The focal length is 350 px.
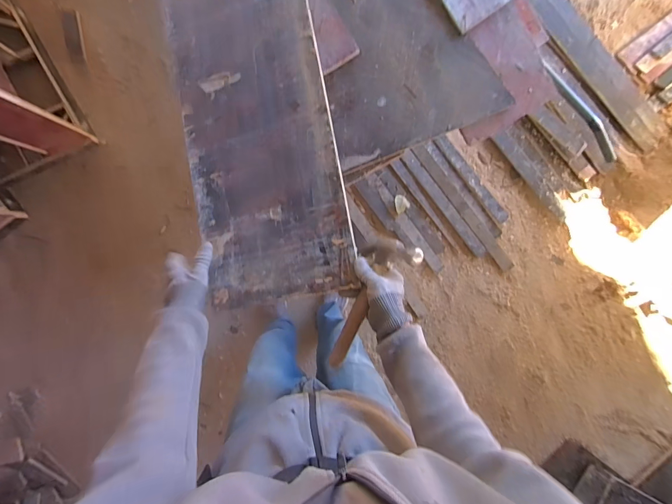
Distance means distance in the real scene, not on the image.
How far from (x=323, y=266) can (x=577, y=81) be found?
154.9cm

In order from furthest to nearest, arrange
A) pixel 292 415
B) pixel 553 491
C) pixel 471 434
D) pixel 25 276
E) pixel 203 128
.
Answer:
pixel 25 276 → pixel 203 128 → pixel 292 415 → pixel 471 434 → pixel 553 491

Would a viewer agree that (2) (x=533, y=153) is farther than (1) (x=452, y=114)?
Yes

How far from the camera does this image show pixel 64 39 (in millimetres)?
1359

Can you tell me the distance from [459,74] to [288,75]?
547mm

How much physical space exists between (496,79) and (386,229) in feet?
2.20

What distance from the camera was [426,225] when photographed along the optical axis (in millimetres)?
1464

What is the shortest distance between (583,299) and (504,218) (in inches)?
20.21

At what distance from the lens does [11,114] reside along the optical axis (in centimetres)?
106.5

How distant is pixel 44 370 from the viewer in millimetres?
1425

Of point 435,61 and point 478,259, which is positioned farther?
point 478,259

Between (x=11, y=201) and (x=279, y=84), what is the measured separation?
52.38 inches

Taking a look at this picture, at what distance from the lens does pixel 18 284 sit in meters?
1.39

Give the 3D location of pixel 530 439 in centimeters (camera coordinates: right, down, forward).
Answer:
(85.3, 82.0, 152.1)

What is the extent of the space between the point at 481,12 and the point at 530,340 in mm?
1273

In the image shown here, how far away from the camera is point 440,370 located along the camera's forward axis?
1.697 feet

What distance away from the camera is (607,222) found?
60.57 inches

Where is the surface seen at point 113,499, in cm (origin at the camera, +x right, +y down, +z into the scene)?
(-20.6, 23.0, 32.2)

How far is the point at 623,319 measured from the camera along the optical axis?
151.5 cm

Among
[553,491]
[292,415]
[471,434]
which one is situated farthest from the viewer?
[292,415]

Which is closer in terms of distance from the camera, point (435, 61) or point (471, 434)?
point (471, 434)

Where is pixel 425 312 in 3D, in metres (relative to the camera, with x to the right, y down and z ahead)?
(0.385, 0.261, 1.495)

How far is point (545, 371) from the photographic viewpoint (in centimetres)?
151.4
